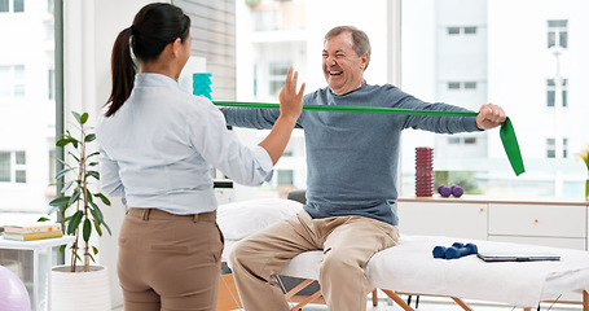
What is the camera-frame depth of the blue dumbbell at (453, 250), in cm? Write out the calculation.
Edges: (431, 252), (463, 246)
Physical size across the line of sight: about 12.2 cm
Apparent size = sqrt((463 - 431)^2 + (252 - 246)^2) = 33 px
Focal length: about 730 px
Depth = focal length * physical size / apparent size = 730 * 12.2 / 33 = 269.9 cm
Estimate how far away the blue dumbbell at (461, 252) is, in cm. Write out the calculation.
Edges: (444, 253), (477, 246)
Physical size across the line of sight: about 12.8 cm
Apparent size = sqrt((477 - 444)^2 + (253 - 246)^2) = 34 px
Depth = focal length * physical size / apparent size = 730 * 12.8 / 34 = 274.8 cm
